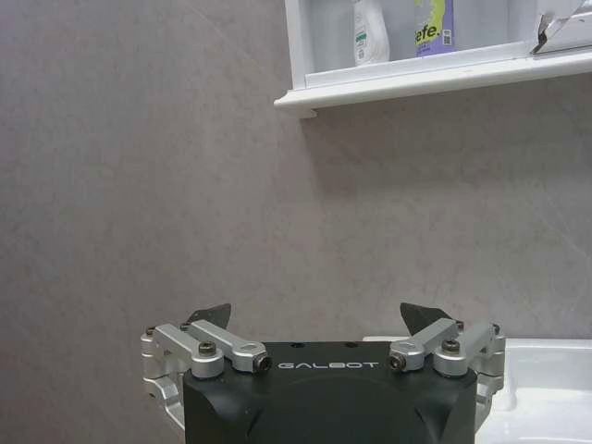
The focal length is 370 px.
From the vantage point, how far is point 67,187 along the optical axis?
2.335ft

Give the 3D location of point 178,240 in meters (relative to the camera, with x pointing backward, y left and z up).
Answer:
(-0.676, 0.222, -0.025)

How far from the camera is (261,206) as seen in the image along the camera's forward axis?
624 millimetres

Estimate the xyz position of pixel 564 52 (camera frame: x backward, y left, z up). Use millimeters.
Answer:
(-389, -288, 188)

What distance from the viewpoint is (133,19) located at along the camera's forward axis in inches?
24.32

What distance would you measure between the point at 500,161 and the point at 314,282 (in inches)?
13.54

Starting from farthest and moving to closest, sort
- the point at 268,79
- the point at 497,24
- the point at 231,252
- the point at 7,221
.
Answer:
the point at 7,221
the point at 231,252
the point at 268,79
the point at 497,24

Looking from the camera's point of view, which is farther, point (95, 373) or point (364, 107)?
point (95, 373)

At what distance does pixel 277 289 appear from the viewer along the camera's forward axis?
2.121 feet

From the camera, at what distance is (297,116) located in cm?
57.8

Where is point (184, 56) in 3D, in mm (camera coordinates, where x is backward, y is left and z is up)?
(-608, 190, 286)

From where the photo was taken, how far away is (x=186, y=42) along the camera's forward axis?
0.602 meters

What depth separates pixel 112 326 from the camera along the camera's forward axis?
74.9 cm

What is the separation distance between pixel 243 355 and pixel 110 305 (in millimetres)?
730

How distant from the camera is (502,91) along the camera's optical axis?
50.7cm

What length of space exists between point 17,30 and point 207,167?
0.454m

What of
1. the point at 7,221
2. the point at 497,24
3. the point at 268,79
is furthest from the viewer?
the point at 7,221

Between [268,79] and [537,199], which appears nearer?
[537,199]

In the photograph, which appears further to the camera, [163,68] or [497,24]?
[163,68]

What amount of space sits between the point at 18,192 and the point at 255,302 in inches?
21.48

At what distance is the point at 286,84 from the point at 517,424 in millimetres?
593

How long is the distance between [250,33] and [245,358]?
1.896 feet

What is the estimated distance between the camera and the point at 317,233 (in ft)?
1.999
